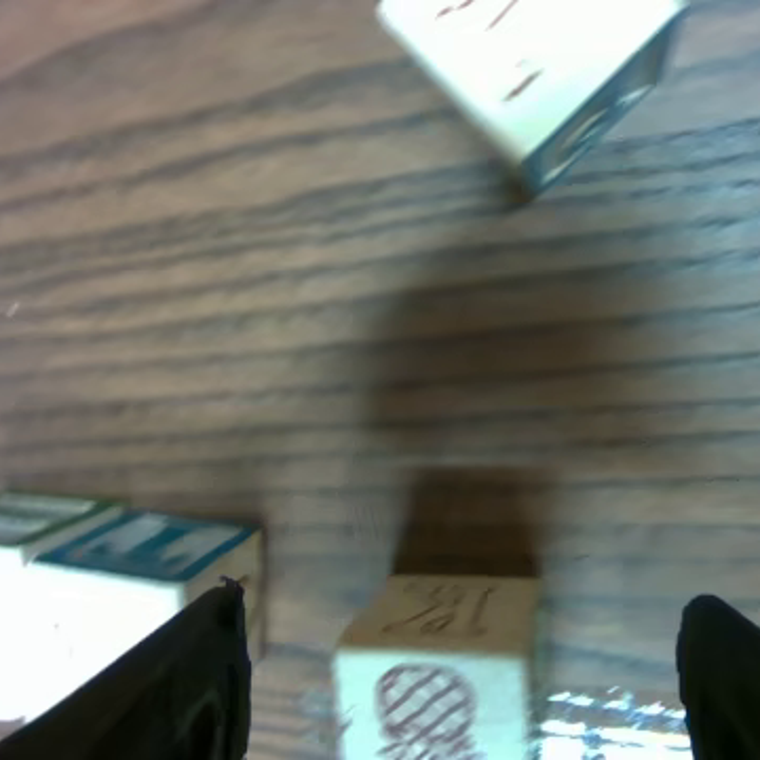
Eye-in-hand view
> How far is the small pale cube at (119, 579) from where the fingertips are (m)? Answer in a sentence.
The Euclidean distance from the gripper fingertips to the small pale cube at (119, 579) is 0.061 meters.
